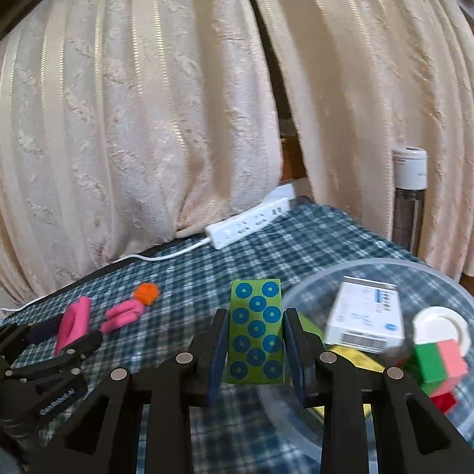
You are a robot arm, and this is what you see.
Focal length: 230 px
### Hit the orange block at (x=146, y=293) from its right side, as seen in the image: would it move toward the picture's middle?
no

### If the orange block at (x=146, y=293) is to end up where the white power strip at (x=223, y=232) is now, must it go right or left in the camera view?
right

